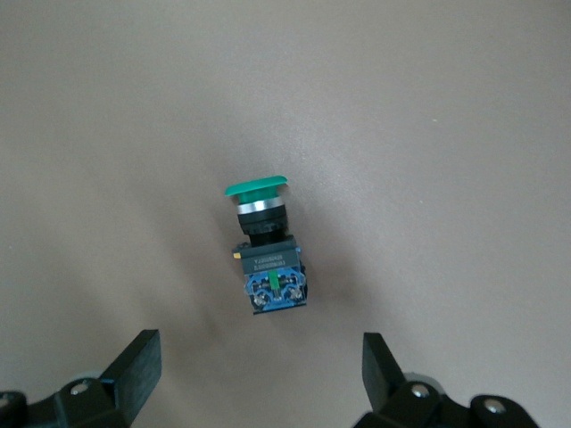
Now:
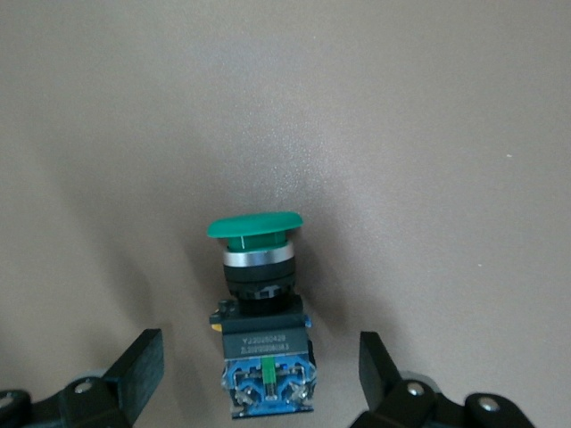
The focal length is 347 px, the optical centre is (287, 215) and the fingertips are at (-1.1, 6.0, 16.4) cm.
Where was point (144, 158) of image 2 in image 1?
[176, 152]
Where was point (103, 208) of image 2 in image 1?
[152, 189]
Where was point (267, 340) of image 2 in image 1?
[270, 259]
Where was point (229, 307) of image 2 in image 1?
[244, 245]
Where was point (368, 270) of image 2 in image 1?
[341, 213]
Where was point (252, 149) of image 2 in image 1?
[250, 137]
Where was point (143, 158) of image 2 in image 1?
[175, 152]
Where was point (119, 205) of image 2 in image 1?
[162, 186]
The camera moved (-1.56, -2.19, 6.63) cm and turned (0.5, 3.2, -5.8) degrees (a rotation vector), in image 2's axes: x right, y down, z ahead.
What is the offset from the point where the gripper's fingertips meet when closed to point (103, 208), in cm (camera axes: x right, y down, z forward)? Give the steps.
In image 1: (152, 189)
Lens distortion: small
With the camera's turn undone = (152, 189) rotated by (-0.5, -3.2, 5.8) degrees = (133, 177)
Disparity in y = 177 − 208 = -31 px
Pixels from centre = 177 − 215 = -38 px
Depth = (focal length × move down − pixels from centre × move ahead) / disparity = (347 × (-2.19) − (-38) × 6.63) / (-31) = (-759.93 − (-251.94)) / (-31) = -507.99 / (-31) = 16.4 cm
Right of the camera = (x − centre x) × depth / focal length = (103 − 287) × 16.4 / 347 = -8.7 cm
Down from the camera = (y − centre y) × depth / focal length = (208 − 215) × 16.4 / 347 = -0.3 cm
From the fingertips = (right, down, depth) − fingertips = (-8.7, -0.3, 16.4) − (-1.1, 6.0, 16.4) = (-7.6, -6.3, 0.0) cm
Between the fingers? no
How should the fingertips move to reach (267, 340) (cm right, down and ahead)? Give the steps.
In image 1: (270, 259)
Lens distortion: small
With the camera's turn undone = (270, 259) rotated by (-0.5, -3.2, 5.8) degrees = (246, 259)
Disparity in y = 259 − 340 = -81 px
Pixels from centre = 259 − 215 = 44 px
Depth = (focal length × move down − pixels from centre × move ahead) / disparity = (347 × (-2.19) − 44 × 6.63) / (-81) = (-759.93 − 291.72) / (-81) = -1051.65 / (-81) = 13.0 cm
Right of the camera = (x − centre x) × depth / focal length = (267 − 287) × 13.0 / 347 = -0.7 cm
Down from the camera = (y − centre y) × depth / focal length = (340 − 215) × 13.0 / 347 = 4.7 cm
From the fingertips = (right, down, depth) − fingertips = (-0.7, 4.7, 13.0) − (-1.1, 6.0, 16.4) = (0.4, -1.3, -3.4) cm
Between the fingers? maybe
